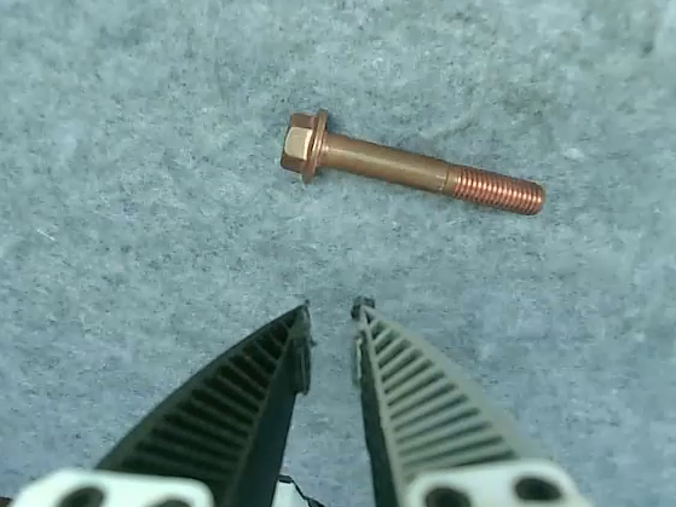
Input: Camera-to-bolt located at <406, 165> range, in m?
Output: 0.153 m
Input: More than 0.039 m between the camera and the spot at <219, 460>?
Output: yes
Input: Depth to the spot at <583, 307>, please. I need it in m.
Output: 0.187 m
